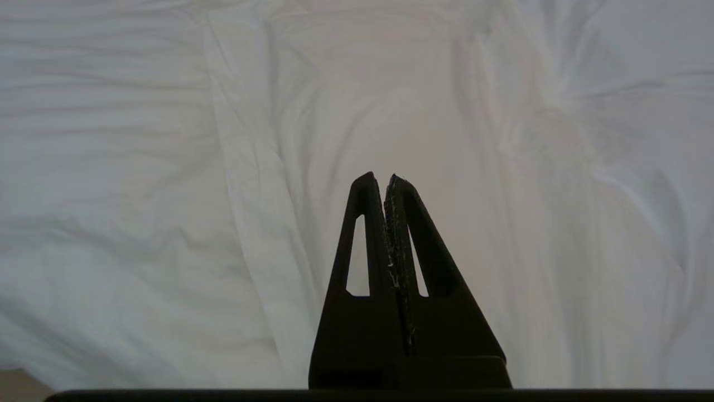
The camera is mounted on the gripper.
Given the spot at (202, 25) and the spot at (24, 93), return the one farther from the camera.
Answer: The spot at (202, 25)
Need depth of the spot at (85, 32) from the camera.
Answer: Approx. 483 millimeters
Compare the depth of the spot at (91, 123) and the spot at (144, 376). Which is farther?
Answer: The spot at (91, 123)
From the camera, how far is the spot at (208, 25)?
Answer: Approx. 507 millimeters
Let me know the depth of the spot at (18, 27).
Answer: Approx. 483 millimeters
